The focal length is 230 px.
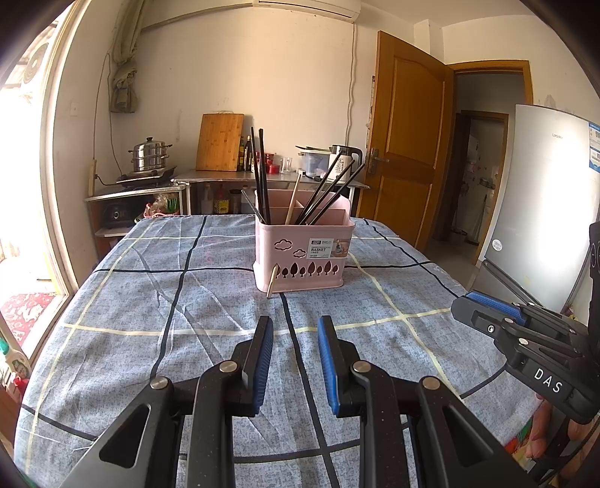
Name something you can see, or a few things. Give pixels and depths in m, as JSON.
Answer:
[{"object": "pink basket", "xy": [304, 259], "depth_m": 0.352}]

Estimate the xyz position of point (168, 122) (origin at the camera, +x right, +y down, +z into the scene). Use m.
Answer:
(-0.964, -1.046, 1.292)

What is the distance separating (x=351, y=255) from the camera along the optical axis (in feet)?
1.606

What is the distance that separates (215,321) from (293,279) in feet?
0.460

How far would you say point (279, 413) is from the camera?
0.185m

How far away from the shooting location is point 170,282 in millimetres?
340

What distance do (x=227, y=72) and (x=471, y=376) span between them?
2001 millimetres

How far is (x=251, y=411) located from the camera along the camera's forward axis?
0.218 ft

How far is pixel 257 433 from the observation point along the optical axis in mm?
164

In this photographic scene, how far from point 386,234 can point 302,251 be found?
0.406 metres

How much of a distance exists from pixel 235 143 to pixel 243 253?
4.372 feet

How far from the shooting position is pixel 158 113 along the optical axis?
1228 mm

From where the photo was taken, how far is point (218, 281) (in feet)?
1.191

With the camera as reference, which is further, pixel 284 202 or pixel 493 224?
pixel 493 224

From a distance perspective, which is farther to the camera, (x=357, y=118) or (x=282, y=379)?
(x=357, y=118)

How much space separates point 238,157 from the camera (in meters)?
1.507

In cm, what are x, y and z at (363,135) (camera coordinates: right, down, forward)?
(55.5, -106.3, 166.0)

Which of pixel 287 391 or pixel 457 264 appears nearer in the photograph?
pixel 287 391
